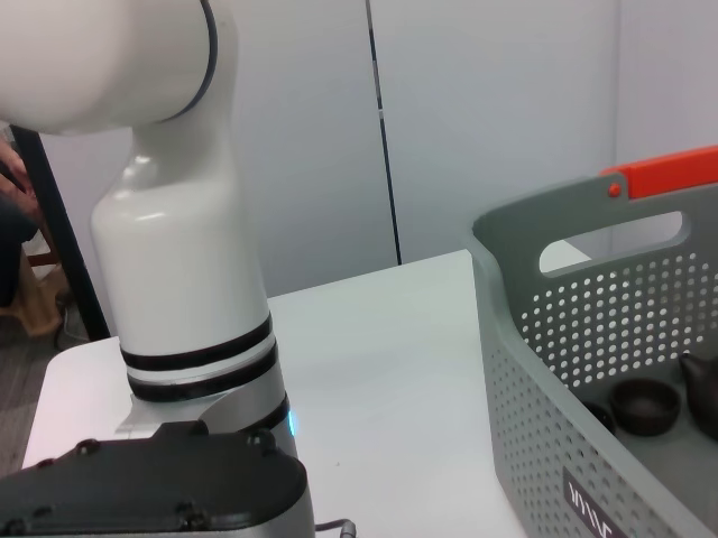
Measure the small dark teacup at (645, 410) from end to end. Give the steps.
Actual span ≈ 4.4 cm
Edge pixels: (645, 378), (645, 436)
Span in the image = 436 − 378 = 58 px
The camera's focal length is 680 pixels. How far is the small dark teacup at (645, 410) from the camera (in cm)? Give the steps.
Distance from the camera = focal length × actual span / span in the image = 680 × 4.4 / 58 = 51.6 cm
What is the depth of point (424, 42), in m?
0.795
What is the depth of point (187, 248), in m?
0.288
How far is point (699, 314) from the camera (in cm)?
50.9
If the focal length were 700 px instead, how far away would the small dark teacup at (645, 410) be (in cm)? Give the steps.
Distance from the camera = focal length × actual span / span in the image = 700 × 4.4 / 58 = 53.1 cm
